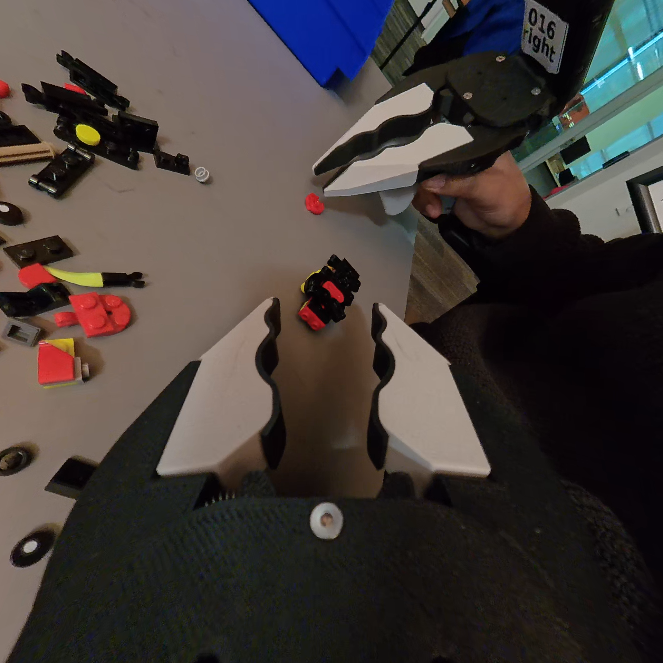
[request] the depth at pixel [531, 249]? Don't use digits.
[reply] Two hundred ninety-eight millimetres
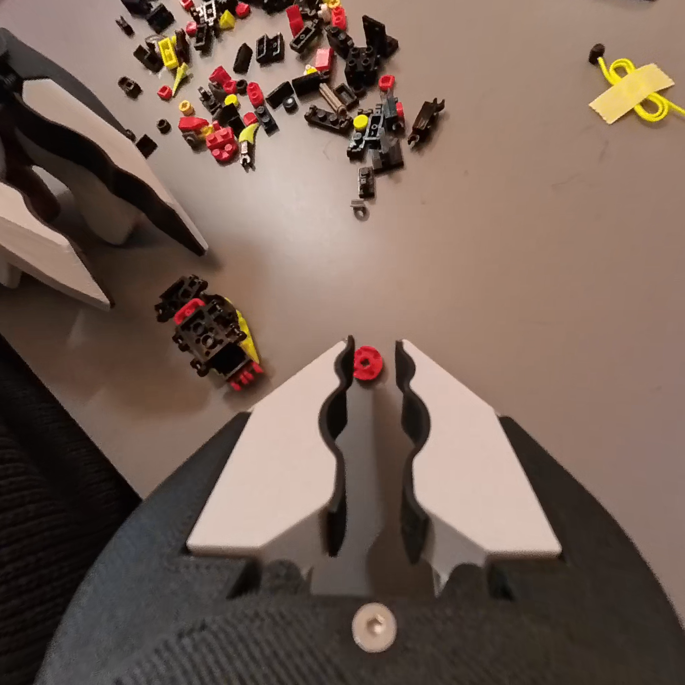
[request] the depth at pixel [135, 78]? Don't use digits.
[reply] Two hundred seventy-eight millimetres
